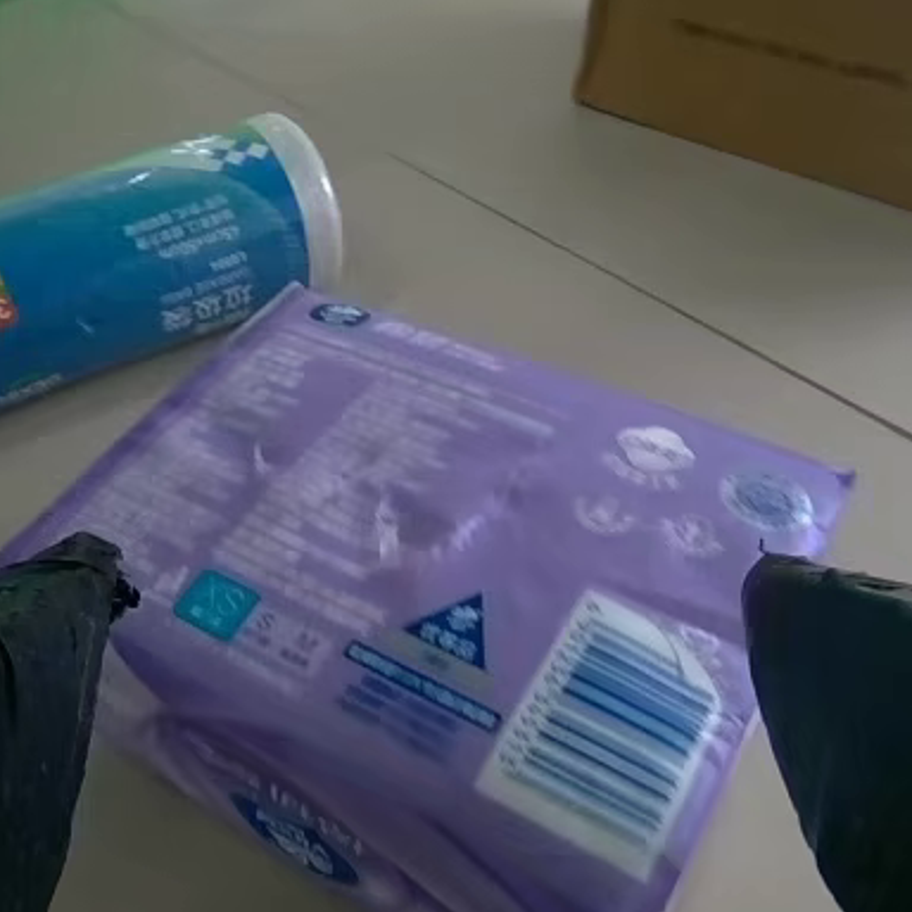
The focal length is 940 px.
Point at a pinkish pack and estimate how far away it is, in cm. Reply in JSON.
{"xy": [433, 637], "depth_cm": 12.5}
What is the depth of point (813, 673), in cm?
8.5
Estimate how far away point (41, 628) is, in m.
0.08
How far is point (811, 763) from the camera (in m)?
0.09
